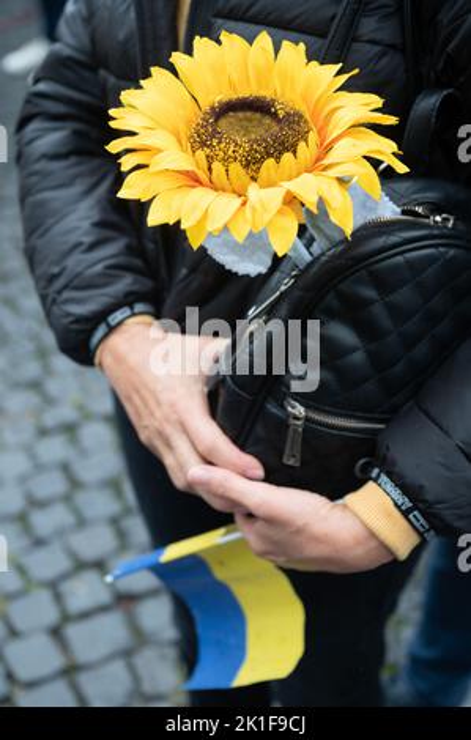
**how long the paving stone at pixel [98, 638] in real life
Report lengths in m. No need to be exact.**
0.1 m

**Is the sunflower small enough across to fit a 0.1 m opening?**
nope

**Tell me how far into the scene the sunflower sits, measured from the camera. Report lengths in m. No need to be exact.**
1.2 m

